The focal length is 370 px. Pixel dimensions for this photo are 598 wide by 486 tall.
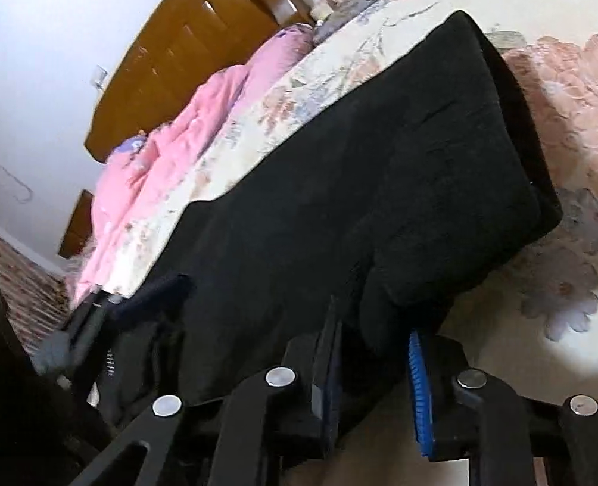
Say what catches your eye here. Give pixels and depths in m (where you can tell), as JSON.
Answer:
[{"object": "wooden headboard", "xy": [202, 44], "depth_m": 1.651}, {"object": "pink blanket", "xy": [190, 121]}, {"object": "pants", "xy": [369, 193]}]

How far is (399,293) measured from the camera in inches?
4.92

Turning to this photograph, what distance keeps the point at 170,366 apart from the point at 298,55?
1.296 meters

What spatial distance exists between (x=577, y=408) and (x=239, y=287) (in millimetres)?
253

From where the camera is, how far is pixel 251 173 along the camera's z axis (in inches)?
13.78

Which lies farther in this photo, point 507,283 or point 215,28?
point 215,28

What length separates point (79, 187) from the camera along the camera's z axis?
284.1 cm

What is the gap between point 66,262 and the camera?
385.7cm

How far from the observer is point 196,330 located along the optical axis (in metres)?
0.316

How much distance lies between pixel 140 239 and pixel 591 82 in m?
0.932

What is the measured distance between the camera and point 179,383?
0.299 meters

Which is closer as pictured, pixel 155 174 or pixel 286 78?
pixel 286 78

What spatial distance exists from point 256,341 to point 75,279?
3963mm

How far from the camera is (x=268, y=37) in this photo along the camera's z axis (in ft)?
5.122

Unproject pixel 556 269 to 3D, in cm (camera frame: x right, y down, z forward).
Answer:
(10.4, 1.3, 12.4)

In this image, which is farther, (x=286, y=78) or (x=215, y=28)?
(x=215, y=28)

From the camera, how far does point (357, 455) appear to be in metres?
0.157

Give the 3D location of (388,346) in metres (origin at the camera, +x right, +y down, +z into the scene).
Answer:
(0.034, 0.041, 0.136)
